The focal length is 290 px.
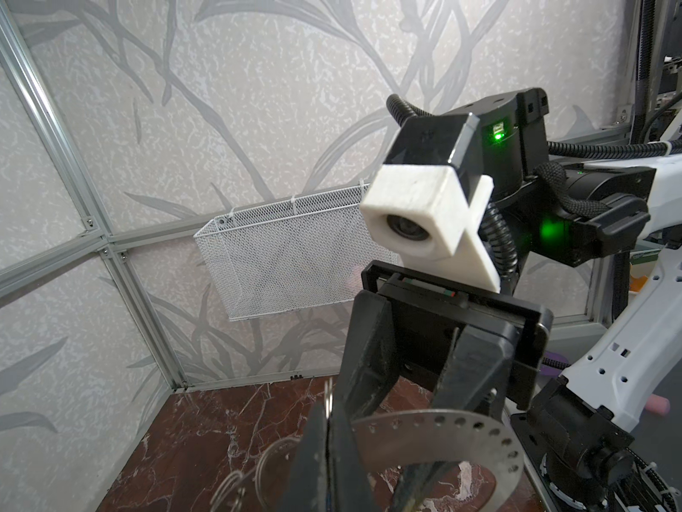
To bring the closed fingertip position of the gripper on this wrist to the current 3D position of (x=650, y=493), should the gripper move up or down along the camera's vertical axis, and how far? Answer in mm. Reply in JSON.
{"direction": "down", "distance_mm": 231}

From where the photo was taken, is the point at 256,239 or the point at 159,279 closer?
the point at 256,239

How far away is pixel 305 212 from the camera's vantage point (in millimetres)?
548

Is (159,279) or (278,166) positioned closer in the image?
(278,166)

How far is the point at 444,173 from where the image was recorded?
99 millimetres

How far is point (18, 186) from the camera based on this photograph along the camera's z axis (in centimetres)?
46.8

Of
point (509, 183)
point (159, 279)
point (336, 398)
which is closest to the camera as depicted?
point (336, 398)

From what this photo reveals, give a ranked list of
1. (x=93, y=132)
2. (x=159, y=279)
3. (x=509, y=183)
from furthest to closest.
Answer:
(x=159, y=279) > (x=93, y=132) > (x=509, y=183)

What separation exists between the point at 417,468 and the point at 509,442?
0.115 feet

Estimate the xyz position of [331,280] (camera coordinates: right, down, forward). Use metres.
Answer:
(-0.022, 0.049, 0.609)

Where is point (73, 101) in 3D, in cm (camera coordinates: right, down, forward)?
(-50.5, -27.2, 51.9)

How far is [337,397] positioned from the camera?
0.14 meters

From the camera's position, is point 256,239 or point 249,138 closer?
point 249,138

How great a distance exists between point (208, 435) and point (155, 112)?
1.969ft

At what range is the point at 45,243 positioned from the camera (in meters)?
0.50

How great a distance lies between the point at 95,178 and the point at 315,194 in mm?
462

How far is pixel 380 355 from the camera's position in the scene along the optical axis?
159 mm

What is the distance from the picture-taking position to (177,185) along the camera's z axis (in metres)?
0.58

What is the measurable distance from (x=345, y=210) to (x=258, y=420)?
0.43 meters

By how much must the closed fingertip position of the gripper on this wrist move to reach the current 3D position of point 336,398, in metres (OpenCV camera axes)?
(0.002, 0.013, 0.044)

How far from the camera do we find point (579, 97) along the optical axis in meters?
0.51

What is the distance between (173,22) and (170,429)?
2.407 ft

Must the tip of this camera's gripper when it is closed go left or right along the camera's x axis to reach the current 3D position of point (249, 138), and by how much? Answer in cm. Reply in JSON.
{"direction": "left", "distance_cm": 17.2}

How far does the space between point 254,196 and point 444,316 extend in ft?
1.69

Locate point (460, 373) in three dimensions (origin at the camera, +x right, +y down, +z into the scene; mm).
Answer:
(51, 48, 127)

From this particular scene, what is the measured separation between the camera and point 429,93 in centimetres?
51.2

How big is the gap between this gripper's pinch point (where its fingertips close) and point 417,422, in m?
0.03
